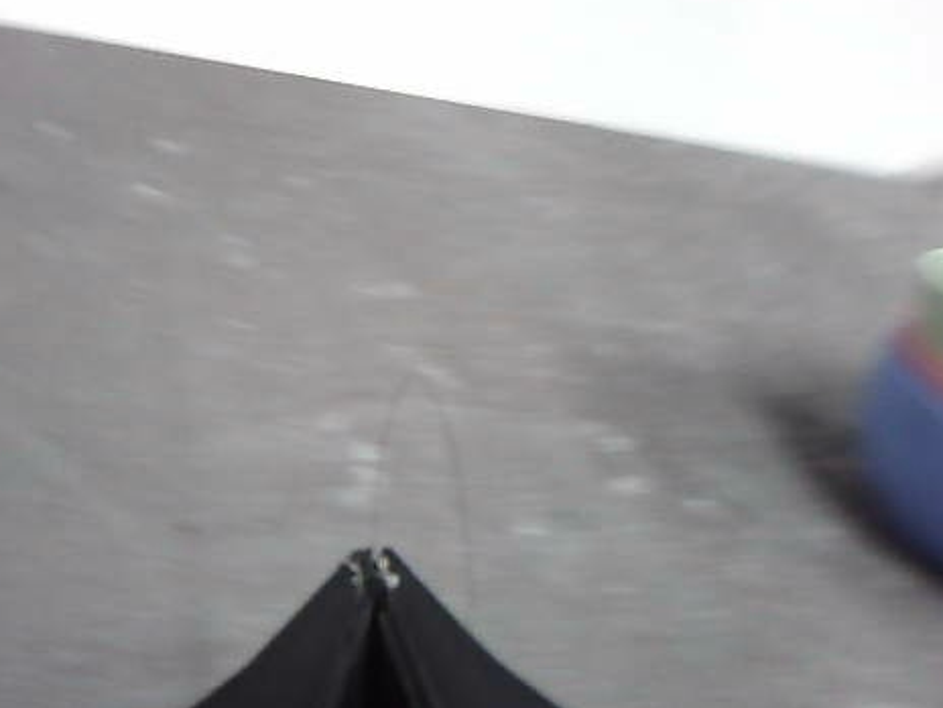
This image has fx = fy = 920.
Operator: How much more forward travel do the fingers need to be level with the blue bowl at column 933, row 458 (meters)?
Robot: 0.222 m
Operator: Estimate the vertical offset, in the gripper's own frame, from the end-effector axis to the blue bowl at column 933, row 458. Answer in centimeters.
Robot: Down 8.2 cm
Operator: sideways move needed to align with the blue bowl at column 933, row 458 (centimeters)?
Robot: Right 22.3 cm
